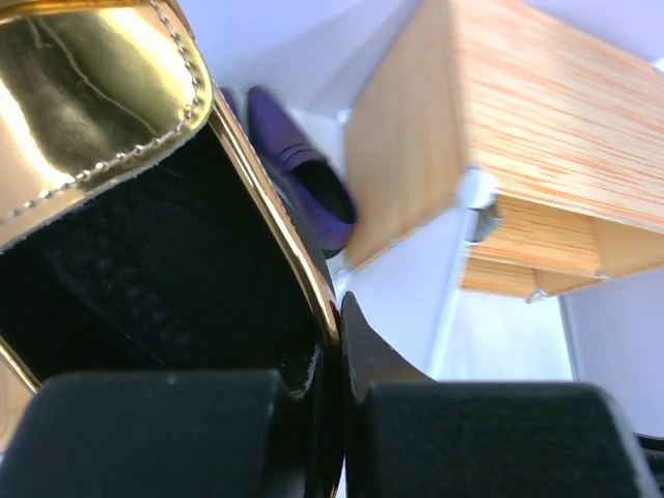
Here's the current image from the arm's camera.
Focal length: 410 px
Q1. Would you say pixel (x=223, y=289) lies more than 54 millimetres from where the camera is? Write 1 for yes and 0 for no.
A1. 1

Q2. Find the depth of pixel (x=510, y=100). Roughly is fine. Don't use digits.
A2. Four hundred fifty-eight millimetres.

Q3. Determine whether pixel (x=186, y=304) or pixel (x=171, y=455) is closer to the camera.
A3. Pixel (x=171, y=455).

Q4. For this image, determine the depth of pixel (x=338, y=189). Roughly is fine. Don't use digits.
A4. Six hundred five millimetres.

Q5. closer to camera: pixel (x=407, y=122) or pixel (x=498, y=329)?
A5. Pixel (x=407, y=122).

